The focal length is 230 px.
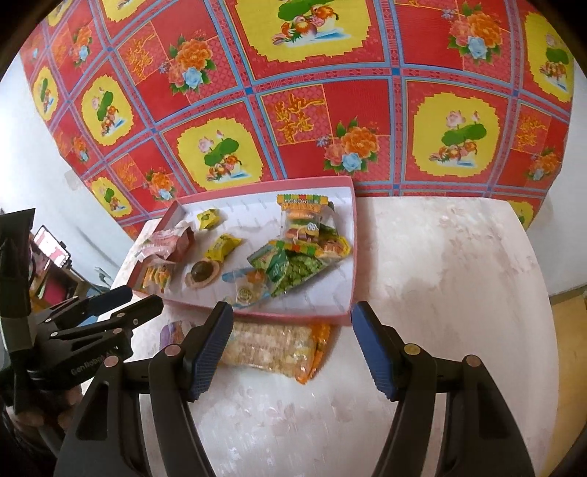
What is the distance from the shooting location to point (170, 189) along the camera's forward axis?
0.318 metres

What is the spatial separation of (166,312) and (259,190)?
20.1cm

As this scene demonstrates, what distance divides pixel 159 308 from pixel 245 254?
0.390 feet

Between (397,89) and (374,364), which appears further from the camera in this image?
(397,89)

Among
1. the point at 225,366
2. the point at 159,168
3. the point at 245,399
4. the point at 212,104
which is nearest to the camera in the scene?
the point at 245,399

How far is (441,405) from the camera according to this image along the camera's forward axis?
0.115m

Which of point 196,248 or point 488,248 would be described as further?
point 196,248

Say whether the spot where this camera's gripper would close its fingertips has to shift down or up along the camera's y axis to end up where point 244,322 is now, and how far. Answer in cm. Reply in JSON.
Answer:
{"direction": "down", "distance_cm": 3.0}

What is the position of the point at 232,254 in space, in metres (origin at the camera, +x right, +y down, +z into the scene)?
(-0.074, 0.011, 0.264)

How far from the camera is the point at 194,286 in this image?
24.4cm

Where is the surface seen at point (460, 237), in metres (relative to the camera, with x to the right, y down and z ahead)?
(0.184, -0.010, 0.199)

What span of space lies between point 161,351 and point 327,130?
24.0 cm

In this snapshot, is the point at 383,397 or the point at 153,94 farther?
the point at 153,94

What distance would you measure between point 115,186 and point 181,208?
158 mm

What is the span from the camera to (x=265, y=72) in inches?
6.79

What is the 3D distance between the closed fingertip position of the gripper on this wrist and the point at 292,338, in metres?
0.055

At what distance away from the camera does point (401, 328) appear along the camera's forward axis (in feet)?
0.548

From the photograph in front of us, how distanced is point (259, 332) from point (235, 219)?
0.176m

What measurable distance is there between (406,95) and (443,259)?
16.9cm

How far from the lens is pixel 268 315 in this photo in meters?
0.173

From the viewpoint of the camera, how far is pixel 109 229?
0.466 meters

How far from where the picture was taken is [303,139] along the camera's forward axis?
0.234 m

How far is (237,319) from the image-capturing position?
19.3 centimetres

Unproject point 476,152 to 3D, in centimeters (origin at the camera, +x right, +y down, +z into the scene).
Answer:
(21.4, -11.1, 18.4)

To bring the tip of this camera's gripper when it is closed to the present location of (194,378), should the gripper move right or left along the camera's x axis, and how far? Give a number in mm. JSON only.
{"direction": "left", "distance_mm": 35}

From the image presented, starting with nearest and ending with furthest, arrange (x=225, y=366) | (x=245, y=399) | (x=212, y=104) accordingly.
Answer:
(x=245, y=399) < (x=225, y=366) < (x=212, y=104)

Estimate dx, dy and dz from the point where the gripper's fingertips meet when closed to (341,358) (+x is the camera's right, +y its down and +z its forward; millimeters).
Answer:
(37, 56, 37)
